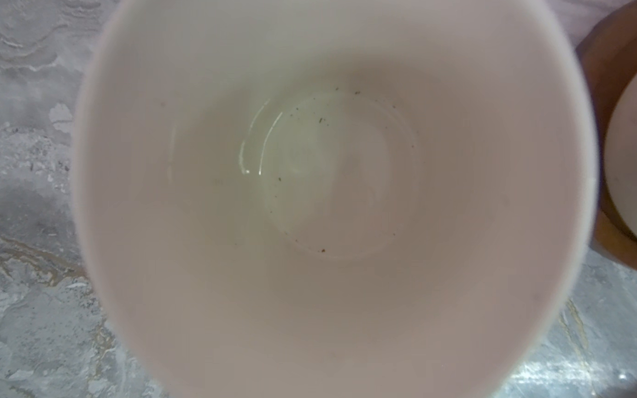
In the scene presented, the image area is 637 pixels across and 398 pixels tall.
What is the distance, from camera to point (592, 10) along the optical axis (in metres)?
0.121

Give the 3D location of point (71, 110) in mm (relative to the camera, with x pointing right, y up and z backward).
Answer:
(-119, 40, -155)

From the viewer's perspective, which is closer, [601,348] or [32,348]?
[601,348]

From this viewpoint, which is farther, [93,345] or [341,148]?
[93,345]

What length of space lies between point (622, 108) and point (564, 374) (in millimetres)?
110

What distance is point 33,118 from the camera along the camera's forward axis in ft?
0.518

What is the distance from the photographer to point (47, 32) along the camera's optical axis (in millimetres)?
153

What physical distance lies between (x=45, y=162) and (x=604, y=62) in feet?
0.819

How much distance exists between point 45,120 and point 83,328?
0.324 feet

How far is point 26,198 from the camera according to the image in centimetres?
16.3

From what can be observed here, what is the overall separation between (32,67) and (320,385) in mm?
190

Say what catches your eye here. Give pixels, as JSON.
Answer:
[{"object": "lavender mug", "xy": [326, 207]}]

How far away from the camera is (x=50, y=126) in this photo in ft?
0.516

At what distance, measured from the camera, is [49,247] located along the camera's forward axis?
0.164 meters

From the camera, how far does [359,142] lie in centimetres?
13.0

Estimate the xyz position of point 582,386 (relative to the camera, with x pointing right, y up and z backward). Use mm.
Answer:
(120, -80, -137)

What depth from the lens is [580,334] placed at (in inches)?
5.29

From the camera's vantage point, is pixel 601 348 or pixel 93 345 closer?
pixel 601 348
